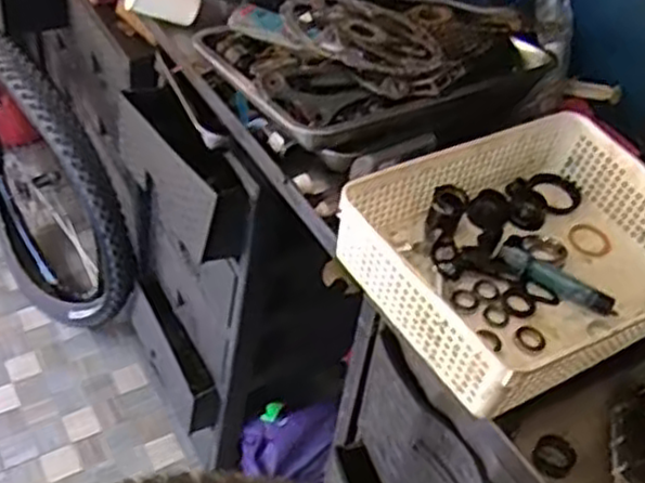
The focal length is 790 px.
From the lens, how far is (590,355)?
0.693 metres

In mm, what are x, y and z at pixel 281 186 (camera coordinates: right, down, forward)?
(-48, -63, 906)

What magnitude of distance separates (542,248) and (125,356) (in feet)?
3.728

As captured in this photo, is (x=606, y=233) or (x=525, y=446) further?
(x=606, y=233)

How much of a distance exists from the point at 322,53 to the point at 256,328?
55.9 cm

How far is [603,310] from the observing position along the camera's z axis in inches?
30.57

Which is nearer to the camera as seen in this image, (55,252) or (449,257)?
(449,257)

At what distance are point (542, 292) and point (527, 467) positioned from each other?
190 millimetres

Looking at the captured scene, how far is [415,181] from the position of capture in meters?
0.796

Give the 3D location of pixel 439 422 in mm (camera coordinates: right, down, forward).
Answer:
(115, 179, 785)

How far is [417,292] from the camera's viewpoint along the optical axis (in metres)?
0.686

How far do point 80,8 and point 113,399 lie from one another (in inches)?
32.28

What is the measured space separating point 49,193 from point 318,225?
3.849 feet

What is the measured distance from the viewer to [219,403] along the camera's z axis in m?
1.398

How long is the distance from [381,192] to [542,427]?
263 mm

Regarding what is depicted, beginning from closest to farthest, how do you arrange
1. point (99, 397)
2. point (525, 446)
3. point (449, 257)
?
point (525, 446), point (449, 257), point (99, 397)

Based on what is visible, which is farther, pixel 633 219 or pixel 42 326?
pixel 42 326

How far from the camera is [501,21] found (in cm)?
94.1

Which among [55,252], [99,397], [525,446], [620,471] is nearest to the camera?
[620,471]

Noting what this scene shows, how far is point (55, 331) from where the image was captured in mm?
1747

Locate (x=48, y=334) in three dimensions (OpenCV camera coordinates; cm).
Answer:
(-61.3, 20.7, 174.2)

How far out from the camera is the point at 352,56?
878 mm

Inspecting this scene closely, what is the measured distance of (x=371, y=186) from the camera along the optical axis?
2.504 feet
